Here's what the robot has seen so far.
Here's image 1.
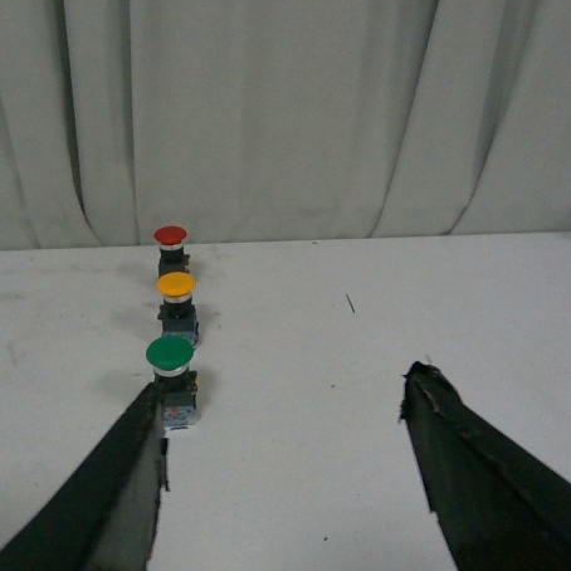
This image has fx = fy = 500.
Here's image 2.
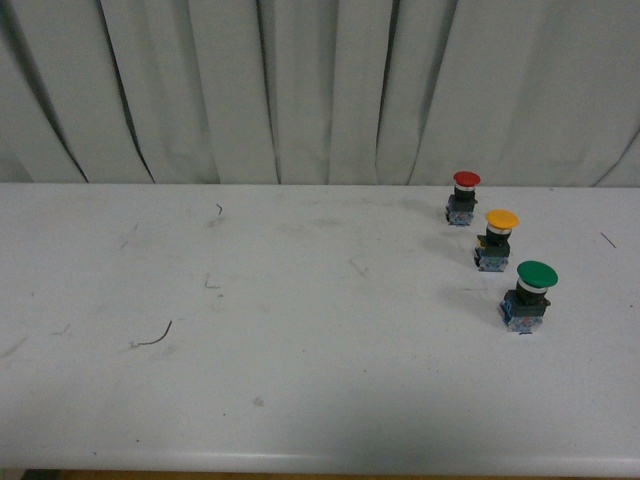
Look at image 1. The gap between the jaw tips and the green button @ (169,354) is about 307 mm.
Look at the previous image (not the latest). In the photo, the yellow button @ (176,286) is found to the left of the gripper.
